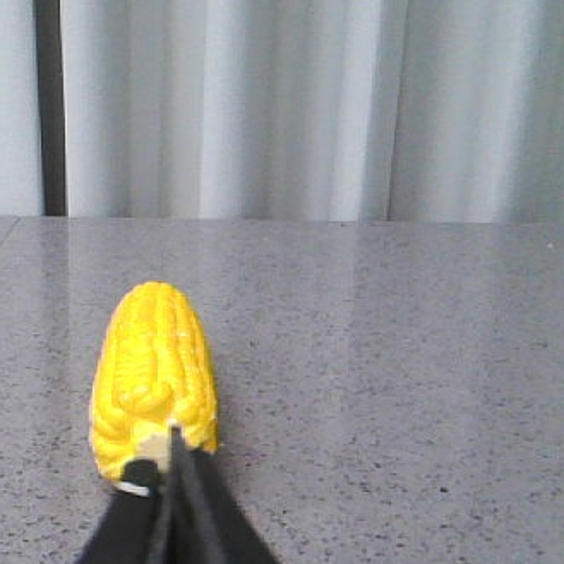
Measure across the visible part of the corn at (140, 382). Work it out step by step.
Physical span ≈ 4.4 cm
Edges: (95, 382), (213, 382)
Span in pixels = 213 − 95 = 118 px
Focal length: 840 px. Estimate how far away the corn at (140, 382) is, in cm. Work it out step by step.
Depth = focal length × physical span ÷ span in pixels = 840 × 4.4 ÷ 118 = 31.3 cm
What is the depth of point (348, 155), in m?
0.684
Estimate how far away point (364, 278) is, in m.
0.556
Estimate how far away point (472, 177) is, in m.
0.704
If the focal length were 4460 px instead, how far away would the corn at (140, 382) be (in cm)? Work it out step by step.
Depth = focal length × physical span ÷ span in pixels = 4460 × 4.4 ÷ 118 = 166.3 cm
